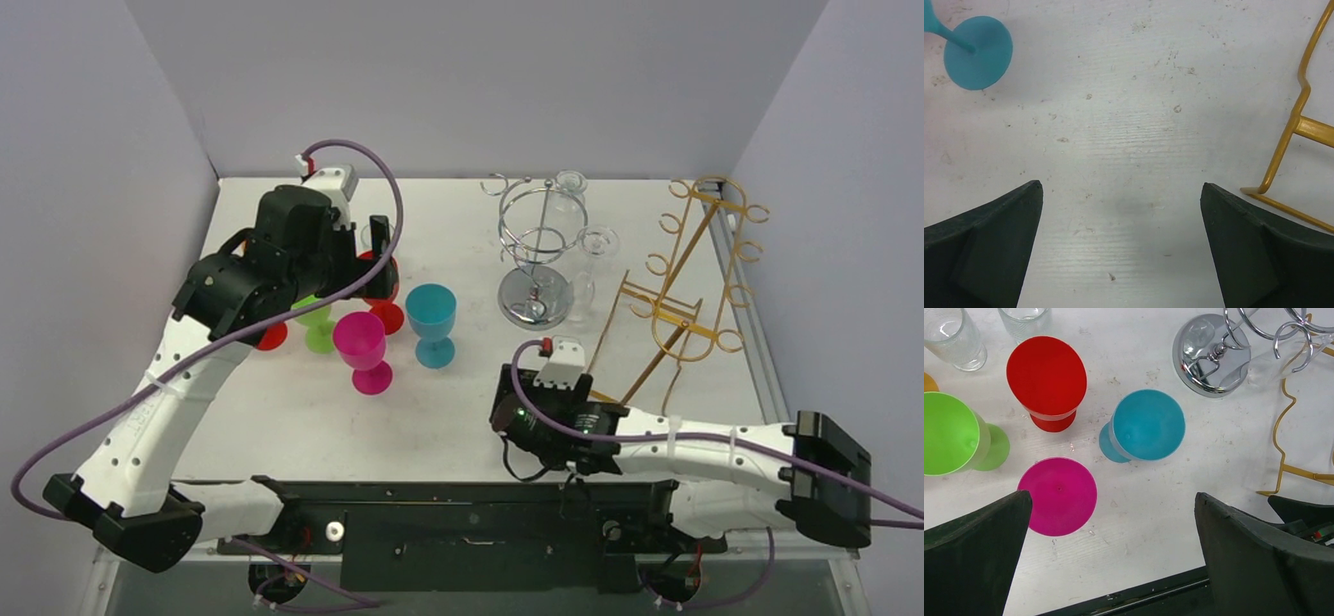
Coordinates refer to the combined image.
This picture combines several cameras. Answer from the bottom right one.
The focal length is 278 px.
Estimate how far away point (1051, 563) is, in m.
0.448
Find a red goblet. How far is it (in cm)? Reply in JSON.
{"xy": [1046, 375], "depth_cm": 29.9}
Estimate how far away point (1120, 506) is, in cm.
47.1
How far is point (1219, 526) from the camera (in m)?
0.111
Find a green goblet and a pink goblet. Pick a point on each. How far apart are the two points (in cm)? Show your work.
Green goblet: pixel (932, 433), depth ≈ 28.1 cm
Pink goblet: pixel (1057, 496), depth ≈ 29.0 cm
Difference across the image ≈ 14.2 cm
Depth difference = 29.0 - 28.1 = 0.9 cm
Straight-line distance = √(difference across the image² + depth difference²) = √(14.2² + 0.9²) = 14.2 cm
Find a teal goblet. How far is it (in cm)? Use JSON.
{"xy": [1148, 425], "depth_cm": 38.2}
